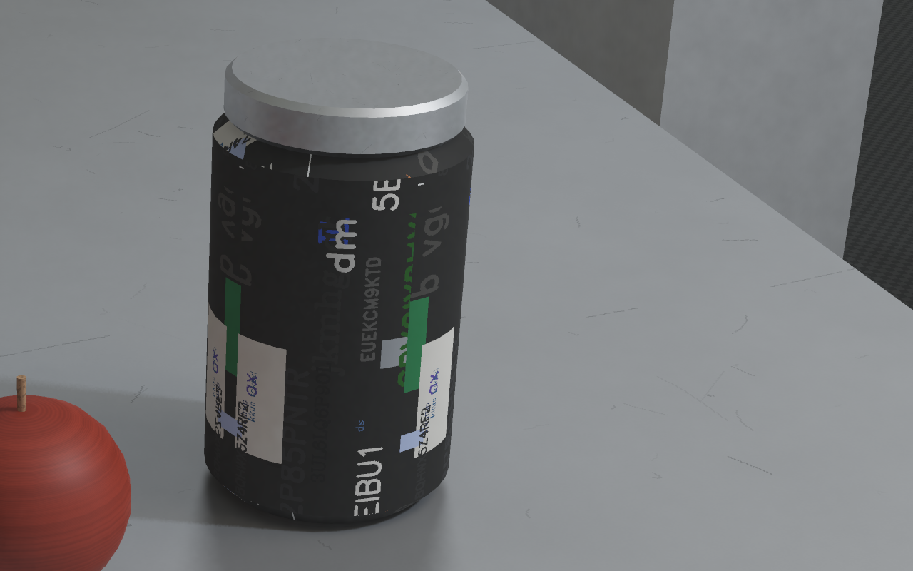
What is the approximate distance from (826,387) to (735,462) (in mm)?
76

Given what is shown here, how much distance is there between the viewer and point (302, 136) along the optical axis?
0.587 meters

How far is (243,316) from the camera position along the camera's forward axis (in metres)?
0.615

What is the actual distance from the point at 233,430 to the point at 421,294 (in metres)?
0.074

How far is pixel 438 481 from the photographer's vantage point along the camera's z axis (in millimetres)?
652

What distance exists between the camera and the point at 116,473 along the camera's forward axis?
576 mm

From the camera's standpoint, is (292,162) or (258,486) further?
(258,486)

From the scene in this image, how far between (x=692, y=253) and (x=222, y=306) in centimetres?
30.0

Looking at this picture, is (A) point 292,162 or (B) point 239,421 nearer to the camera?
(A) point 292,162

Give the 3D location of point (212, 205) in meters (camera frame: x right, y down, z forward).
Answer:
(-0.074, -0.024, 0.622)

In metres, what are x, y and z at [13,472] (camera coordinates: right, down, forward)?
(-0.120, 0.051, 0.556)

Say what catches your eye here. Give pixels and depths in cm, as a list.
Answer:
- jar [336, 277]: 59.9 cm

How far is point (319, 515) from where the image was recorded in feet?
2.069

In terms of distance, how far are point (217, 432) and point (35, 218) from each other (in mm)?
244

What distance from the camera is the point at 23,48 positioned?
106.3 cm

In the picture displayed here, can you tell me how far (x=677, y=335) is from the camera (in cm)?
78.9

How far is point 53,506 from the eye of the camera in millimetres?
557

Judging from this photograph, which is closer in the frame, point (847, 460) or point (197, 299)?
point (847, 460)
